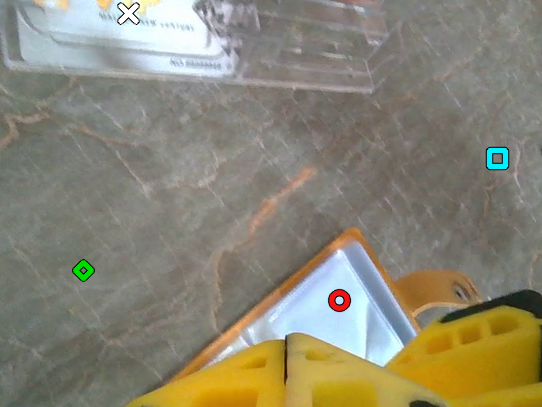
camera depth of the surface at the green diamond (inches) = 6
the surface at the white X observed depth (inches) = 6
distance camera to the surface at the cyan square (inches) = 12
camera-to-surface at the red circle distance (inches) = 8
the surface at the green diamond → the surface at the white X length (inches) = 4
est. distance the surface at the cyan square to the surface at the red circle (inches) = 8
